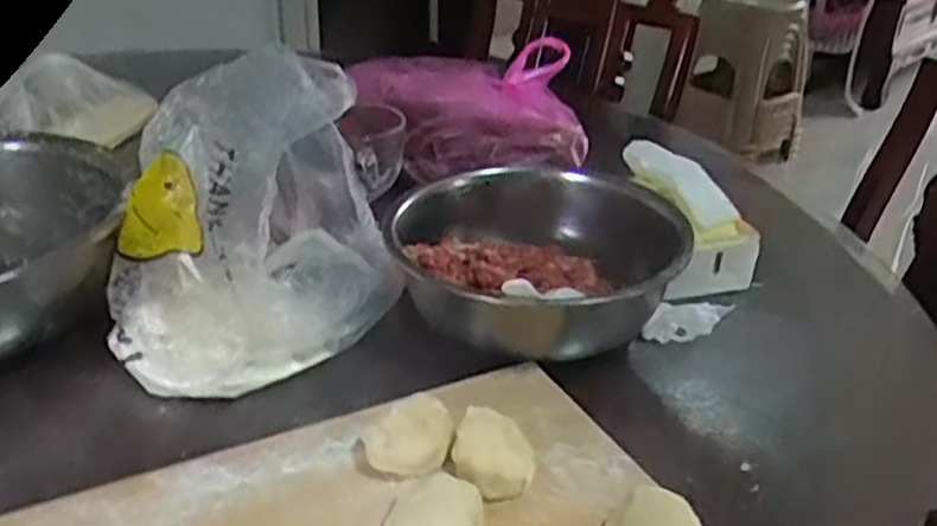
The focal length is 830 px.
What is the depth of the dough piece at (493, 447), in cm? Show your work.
Opposite edges: (487, 406), (488, 501)
Real size ~ 5.3 cm
Size in pixels = sqrt((488 - 487)**2 + (501 - 406)**2) = 95 px
Depth = focal length * real size / size in pixels = 830 * 5.3 / 95 = 46.3 cm
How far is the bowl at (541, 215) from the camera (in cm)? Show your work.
Opposite edges: (384, 231), (690, 262)
Real size ~ 23.3 cm
Size in pixels = sqrt((690 - 384)**2 + (262 - 231)**2) = 308 px
Depth = focal length * real size / size in pixels = 830 * 23.3 / 308 = 62.8 cm
